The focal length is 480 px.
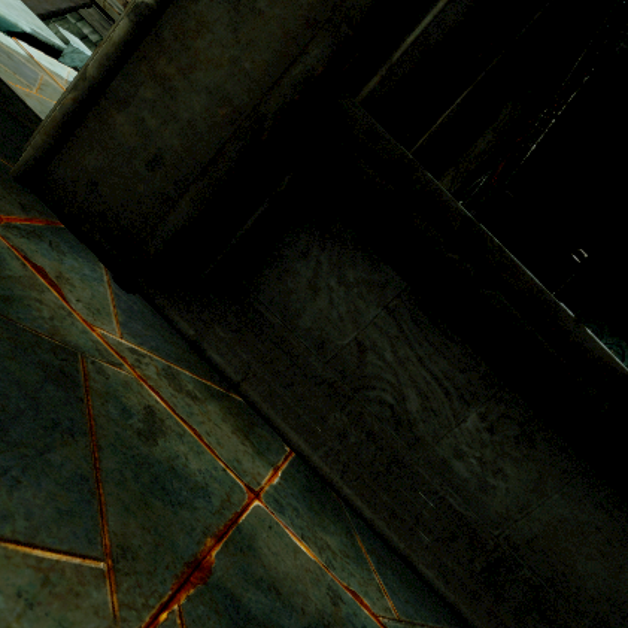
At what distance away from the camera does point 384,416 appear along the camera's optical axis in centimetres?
173

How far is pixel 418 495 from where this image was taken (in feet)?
5.41

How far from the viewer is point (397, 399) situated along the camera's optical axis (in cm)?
171

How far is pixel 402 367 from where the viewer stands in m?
1.69

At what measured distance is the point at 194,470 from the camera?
1.25 metres

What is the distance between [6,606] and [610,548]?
1.74 metres

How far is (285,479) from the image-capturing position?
58.9 inches

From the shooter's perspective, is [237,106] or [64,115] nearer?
[237,106]

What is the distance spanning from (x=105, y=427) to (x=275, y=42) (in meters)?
1.21

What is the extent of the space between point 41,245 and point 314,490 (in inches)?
44.8

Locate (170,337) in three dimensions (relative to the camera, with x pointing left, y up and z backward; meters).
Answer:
(0.47, -0.08, -1.68)

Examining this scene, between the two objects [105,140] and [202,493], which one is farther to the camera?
[105,140]

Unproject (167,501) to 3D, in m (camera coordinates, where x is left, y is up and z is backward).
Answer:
(0.32, -0.43, -1.11)

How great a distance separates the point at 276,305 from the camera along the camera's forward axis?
180 cm

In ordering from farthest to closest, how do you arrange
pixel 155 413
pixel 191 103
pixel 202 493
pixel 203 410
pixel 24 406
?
pixel 191 103 → pixel 203 410 → pixel 155 413 → pixel 202 493 → pixel 24 406

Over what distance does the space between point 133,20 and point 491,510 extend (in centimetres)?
203

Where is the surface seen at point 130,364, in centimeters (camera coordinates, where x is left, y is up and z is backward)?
(51, -15, -141)

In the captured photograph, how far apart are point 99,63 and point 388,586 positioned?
189cm

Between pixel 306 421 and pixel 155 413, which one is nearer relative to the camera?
pixel 155 413

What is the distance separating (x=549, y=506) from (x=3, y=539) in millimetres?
1573

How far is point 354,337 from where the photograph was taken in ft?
5.67

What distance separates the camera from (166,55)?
1.61m

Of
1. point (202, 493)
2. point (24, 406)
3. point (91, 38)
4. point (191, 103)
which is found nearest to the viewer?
point (24, 406)
